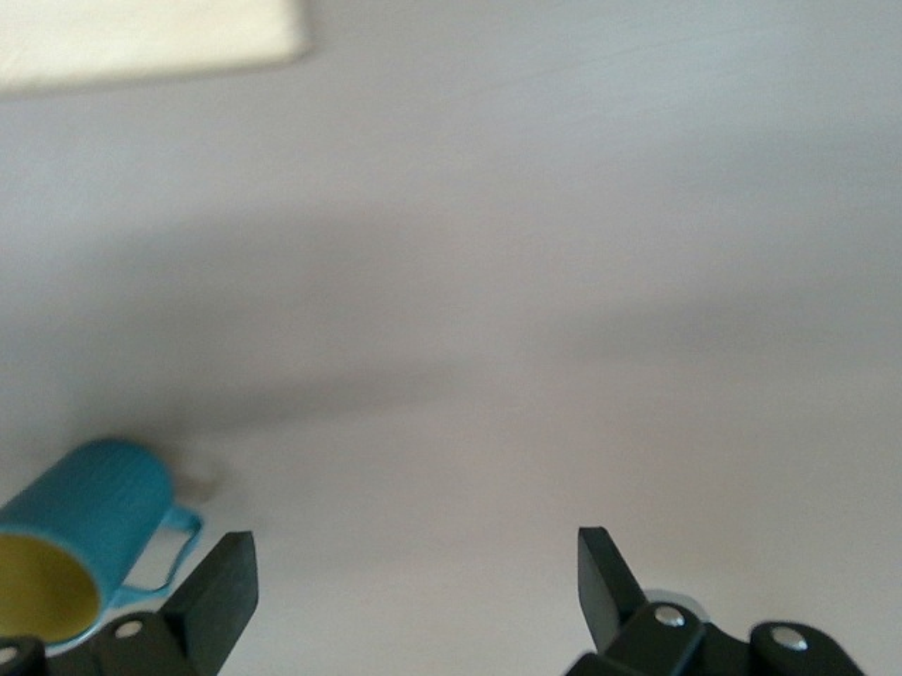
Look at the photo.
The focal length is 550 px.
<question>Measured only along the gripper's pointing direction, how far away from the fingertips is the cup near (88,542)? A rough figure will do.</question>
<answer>12 cm</answer>
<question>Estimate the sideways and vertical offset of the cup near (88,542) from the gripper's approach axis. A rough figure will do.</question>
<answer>18 cm to the left and 6 cm down</answer>
